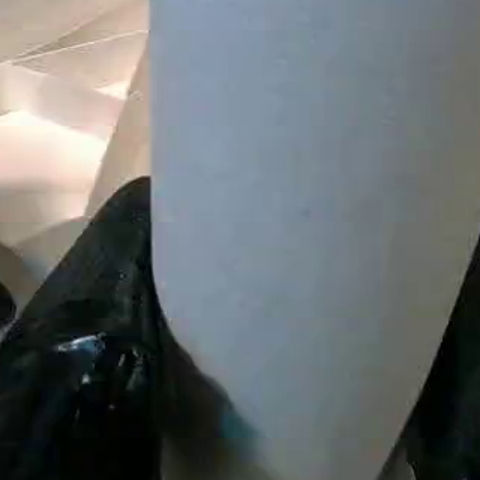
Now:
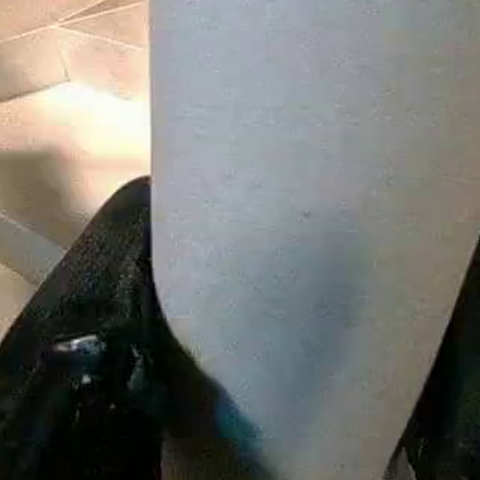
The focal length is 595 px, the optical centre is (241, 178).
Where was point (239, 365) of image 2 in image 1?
moved
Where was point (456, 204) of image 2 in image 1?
on the gripper
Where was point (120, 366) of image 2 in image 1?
on the gripper
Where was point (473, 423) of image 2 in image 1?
on the gripper
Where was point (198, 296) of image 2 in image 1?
on the gripper
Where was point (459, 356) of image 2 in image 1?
on the gripper
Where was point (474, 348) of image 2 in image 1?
on the gripper
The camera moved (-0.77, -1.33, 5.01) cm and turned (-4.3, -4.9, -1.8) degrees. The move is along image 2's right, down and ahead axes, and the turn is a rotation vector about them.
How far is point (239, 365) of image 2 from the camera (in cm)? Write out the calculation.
Same point in image 1: it moved, so can't triangulate
Depth by eye ~ 7.2 cm
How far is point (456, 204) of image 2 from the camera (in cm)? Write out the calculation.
Same point in image 1: it moves with the camera, so can't triangulate
Depth by eye ~ 6.2 cm
